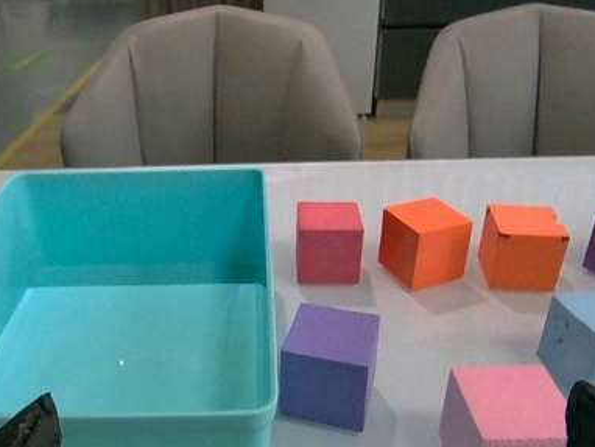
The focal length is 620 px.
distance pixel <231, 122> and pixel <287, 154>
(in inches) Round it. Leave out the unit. 5
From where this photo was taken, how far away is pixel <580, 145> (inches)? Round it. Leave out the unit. 43
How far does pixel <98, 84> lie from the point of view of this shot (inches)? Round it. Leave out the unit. 40
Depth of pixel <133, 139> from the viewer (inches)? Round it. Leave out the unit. 41
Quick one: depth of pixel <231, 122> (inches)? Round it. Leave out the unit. 42
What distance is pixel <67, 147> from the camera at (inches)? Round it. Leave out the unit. 39
